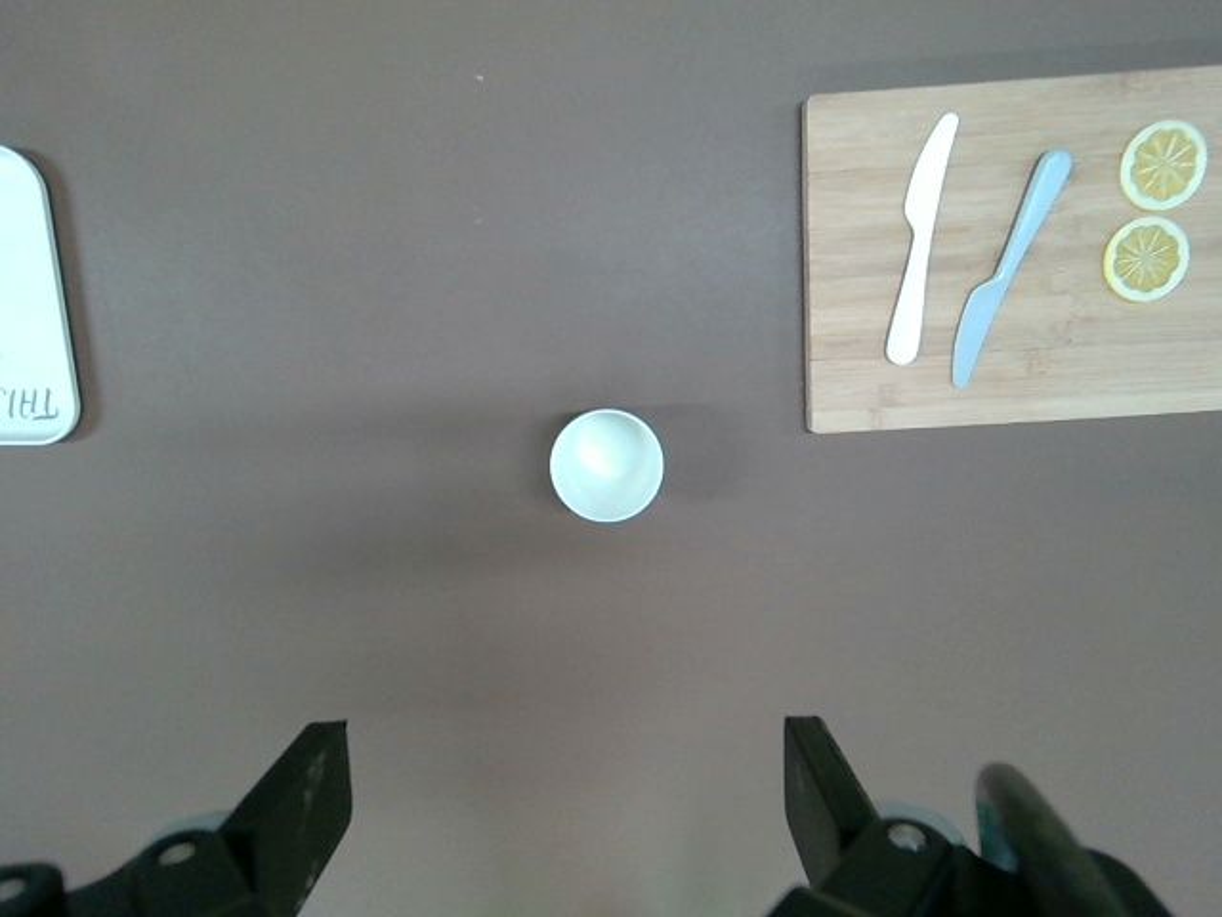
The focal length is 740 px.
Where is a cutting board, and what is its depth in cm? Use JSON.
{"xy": [1072, 352], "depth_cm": 54.5}
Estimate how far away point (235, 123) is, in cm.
53.4
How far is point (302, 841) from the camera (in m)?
0.126
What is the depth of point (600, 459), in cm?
53.6
